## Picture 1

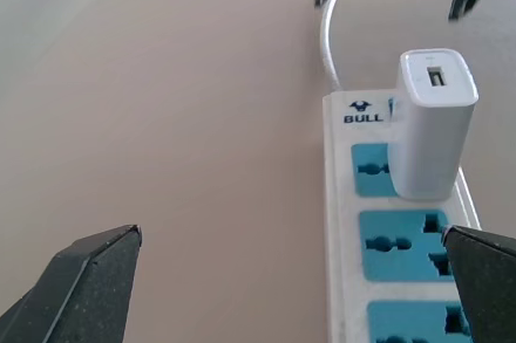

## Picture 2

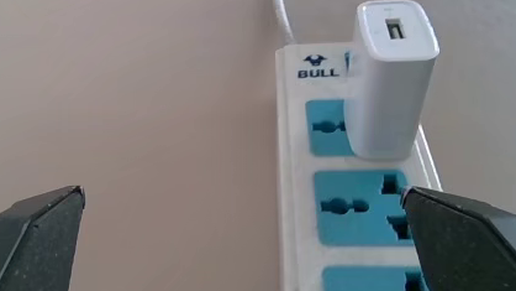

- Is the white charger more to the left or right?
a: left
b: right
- b
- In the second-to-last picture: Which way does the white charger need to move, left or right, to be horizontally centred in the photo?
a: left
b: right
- a
